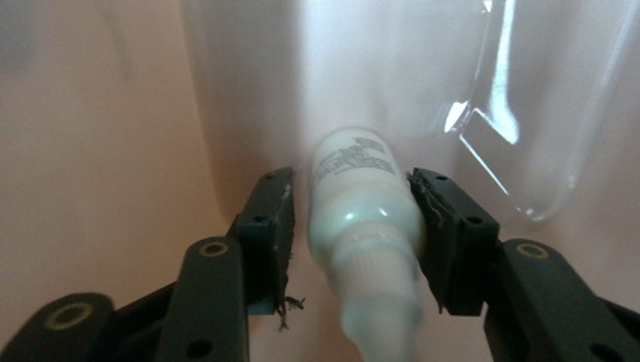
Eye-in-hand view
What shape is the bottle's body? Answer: Cylindrical with rounded shoulders
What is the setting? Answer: Inside a pale, smooth-walled bin or box
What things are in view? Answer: A small white bottle, a clear plastic piece, and two black gripper fingers are in view.
Tell me how far it is between the point at (38, 199) and the small white bottle at (363, 204). Answer in inches. Answer: 5.8 inches
